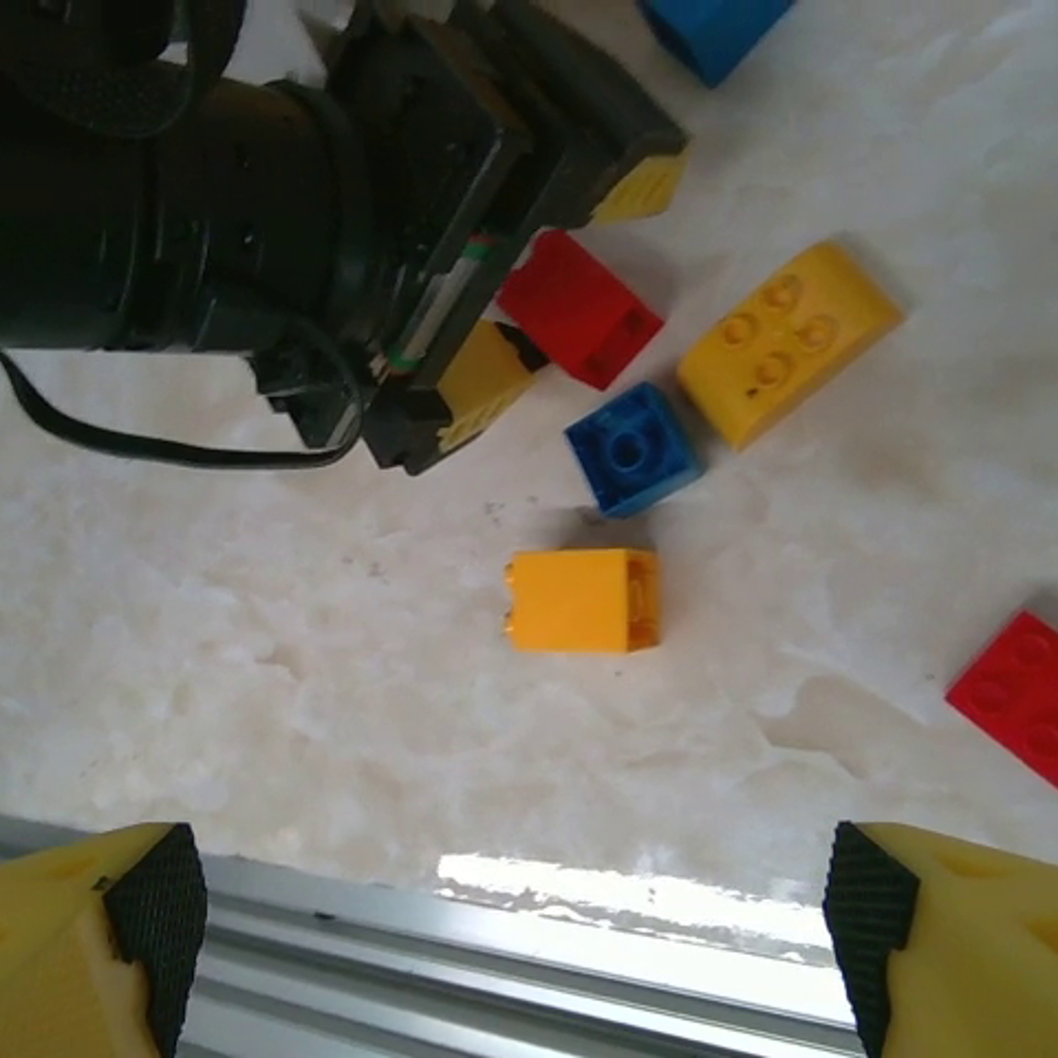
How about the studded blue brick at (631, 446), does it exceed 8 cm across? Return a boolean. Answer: False
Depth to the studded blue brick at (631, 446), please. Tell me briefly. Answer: The depth of the studded blue brick at (631, 446) is 27.5 cm.
